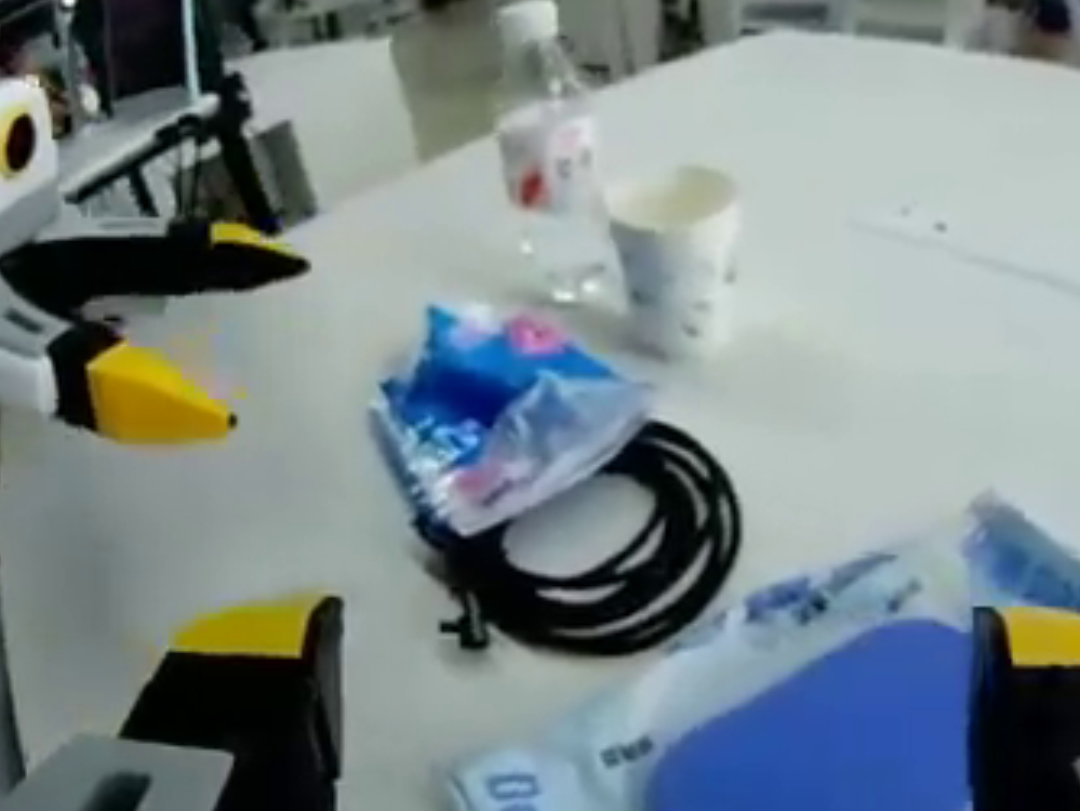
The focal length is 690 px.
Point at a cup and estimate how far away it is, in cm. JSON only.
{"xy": [695, 319], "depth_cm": 33.8}
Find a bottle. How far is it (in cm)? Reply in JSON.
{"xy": [543, 102], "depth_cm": 35.5}
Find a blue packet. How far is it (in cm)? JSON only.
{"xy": [520, 410], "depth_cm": 24.7}
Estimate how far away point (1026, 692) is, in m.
0.073
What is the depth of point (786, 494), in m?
0.266
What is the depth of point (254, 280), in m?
0.263
